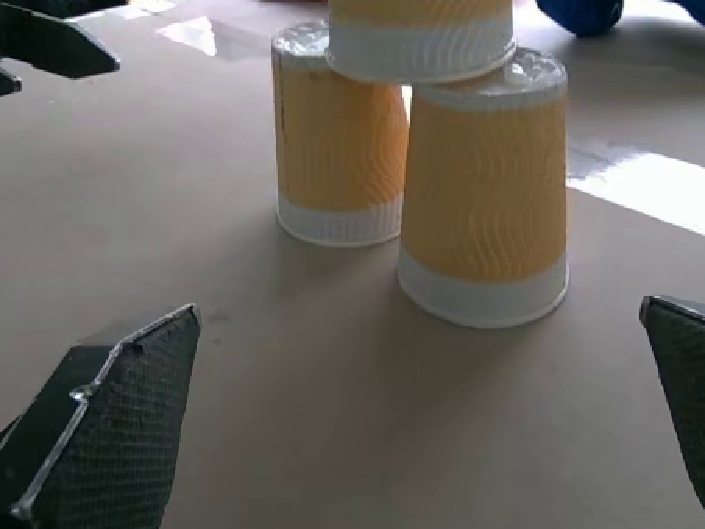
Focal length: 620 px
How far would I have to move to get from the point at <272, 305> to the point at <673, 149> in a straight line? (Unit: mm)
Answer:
229mm
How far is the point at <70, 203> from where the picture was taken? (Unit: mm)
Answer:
342mm
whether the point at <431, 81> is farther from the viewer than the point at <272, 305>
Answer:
No
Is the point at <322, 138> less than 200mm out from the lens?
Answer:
No
